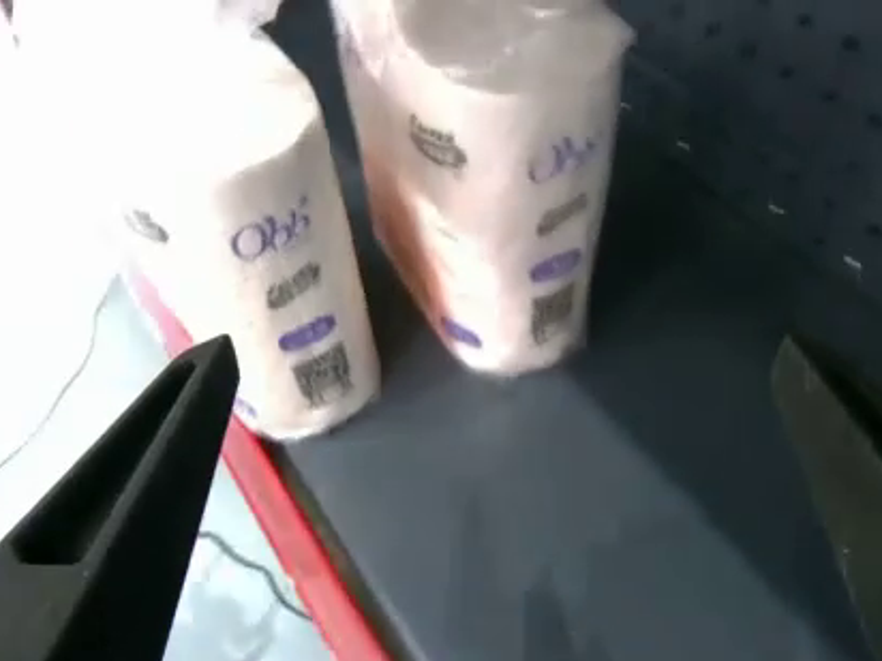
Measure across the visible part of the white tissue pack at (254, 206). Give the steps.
True size ≈ 7.6 cm
Edge pixels: (127, 235), (340, 188)
Size in the image = sqrt((340 - 127)^2 + (235 - 188)^2) = 218 px
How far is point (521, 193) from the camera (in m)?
0.254
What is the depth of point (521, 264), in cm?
28.2
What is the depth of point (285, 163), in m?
0.221
